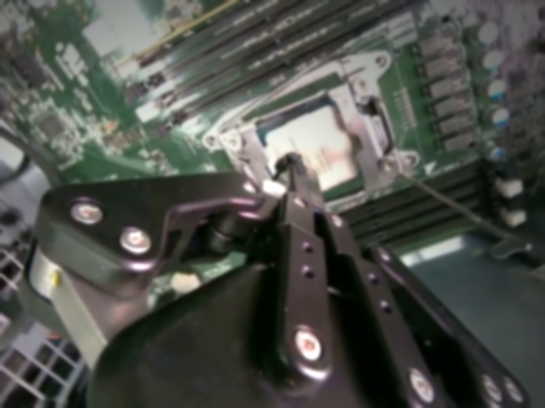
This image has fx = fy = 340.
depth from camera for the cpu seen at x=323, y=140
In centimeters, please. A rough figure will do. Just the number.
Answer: 17
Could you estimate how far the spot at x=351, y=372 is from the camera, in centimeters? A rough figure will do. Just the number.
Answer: 7
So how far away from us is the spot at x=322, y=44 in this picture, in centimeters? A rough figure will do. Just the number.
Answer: 16
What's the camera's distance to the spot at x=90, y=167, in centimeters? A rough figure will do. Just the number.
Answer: 19
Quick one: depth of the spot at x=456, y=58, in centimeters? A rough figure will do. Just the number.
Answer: 16
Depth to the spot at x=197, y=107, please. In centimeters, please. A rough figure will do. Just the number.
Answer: 17
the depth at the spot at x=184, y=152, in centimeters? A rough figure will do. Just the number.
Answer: 19
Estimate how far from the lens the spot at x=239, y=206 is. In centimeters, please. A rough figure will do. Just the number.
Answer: 11
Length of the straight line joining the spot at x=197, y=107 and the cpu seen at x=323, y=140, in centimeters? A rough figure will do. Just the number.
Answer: 7
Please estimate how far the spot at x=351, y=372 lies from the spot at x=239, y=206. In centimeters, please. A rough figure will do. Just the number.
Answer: 6
